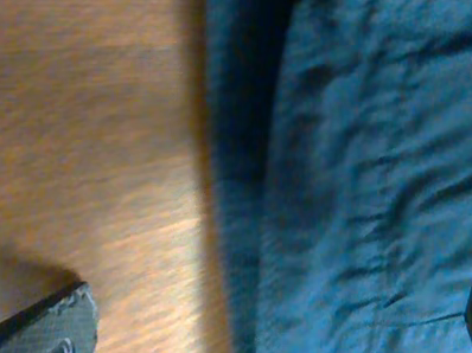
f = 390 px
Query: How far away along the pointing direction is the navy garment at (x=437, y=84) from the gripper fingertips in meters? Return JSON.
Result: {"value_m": 0.061}
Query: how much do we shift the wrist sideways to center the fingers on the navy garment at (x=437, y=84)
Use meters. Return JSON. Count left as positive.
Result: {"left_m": -0.054}
